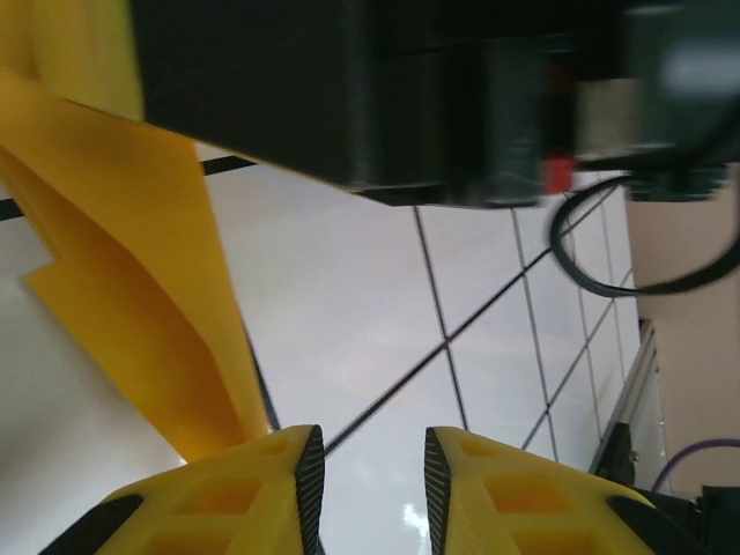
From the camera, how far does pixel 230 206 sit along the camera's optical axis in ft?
0.437

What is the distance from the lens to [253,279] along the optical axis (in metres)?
0.138

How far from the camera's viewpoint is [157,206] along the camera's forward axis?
4.56 inches

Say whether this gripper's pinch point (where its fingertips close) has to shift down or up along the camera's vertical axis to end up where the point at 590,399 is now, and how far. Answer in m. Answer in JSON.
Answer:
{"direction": "down", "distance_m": 0.067}

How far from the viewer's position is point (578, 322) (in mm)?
369

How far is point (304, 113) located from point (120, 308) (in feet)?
0.239

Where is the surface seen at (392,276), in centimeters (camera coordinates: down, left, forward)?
(-0.1, -1.0, 18.9)

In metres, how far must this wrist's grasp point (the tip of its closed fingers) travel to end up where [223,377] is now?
0.054

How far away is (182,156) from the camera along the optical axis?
11.9 cm

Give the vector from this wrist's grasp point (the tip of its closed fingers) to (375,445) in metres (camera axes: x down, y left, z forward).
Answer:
(0.030, -0.001, 0.085)

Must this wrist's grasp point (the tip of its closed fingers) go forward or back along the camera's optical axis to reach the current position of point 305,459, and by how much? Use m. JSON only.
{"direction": "back", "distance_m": 0.018}

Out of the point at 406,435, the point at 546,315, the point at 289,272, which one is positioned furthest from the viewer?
the point at 546,315

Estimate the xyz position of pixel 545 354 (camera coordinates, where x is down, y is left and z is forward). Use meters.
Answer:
(0.051, -0.122, 0.313)

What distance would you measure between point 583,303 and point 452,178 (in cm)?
35.0

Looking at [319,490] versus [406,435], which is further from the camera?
[406,435]

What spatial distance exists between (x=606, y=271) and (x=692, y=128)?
0.417 metres

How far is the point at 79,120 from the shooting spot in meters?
0.102

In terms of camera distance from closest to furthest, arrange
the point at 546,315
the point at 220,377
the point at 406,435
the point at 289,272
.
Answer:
the point at 220,377, the point at 289,272, the point at 406,435, the point at 546,315

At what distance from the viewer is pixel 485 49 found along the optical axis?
0.210ft

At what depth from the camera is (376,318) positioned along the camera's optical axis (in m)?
0.181

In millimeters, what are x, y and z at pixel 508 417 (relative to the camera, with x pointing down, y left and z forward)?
(81, -82, 267)

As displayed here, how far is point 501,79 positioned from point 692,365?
0.686 m

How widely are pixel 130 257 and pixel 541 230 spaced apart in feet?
0.889

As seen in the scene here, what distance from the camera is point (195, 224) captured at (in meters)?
0.123

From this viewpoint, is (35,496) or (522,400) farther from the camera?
(522,400)

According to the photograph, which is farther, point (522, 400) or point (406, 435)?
point (522, 400)

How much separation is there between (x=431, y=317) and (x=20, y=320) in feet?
0.506
